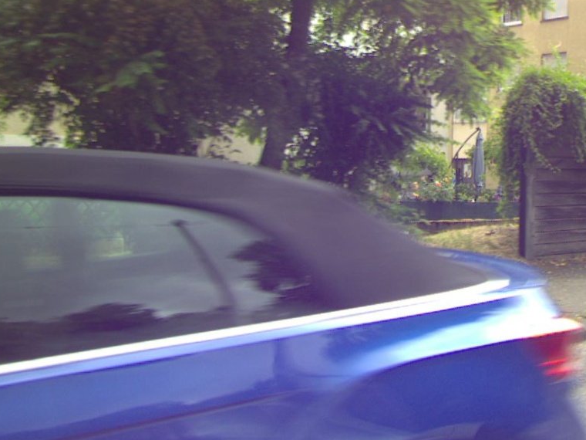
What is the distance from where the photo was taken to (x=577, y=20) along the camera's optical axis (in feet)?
87.2

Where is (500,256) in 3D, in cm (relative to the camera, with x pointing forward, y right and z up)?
(221, 62, -11)

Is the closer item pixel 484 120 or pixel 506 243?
pixel 506 243

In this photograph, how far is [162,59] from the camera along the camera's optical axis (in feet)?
21.2

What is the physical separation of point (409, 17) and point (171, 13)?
6.26ft

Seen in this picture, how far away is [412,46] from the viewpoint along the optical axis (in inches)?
408

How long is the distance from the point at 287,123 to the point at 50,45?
2.69 meters

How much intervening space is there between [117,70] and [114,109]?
5.28 feet

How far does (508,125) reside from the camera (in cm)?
1063

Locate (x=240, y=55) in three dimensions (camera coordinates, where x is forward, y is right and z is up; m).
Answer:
(6.92, -0.45, 1.42)

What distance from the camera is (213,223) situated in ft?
7.36

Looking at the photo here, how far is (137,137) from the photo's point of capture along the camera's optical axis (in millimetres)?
7897

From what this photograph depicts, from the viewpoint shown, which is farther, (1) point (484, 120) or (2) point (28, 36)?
(1) point (484, 120)

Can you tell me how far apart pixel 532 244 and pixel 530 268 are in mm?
93

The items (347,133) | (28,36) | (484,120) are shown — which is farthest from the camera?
(484,120)

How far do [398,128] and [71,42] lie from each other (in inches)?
130

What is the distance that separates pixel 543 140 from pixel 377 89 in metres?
2.62

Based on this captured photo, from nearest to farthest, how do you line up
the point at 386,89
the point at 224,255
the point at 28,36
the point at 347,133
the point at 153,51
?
the point at 224,255 → the point at 153,51 → the point at 28,36 → the point at 347,133 → the point at 386,89

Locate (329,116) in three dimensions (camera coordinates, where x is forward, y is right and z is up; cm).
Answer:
(860, 43, 112)

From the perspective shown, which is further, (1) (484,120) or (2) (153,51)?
(1) (484,120)

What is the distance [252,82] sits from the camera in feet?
23.2

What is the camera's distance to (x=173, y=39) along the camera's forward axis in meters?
6.49

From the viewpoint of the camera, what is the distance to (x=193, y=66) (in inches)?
249
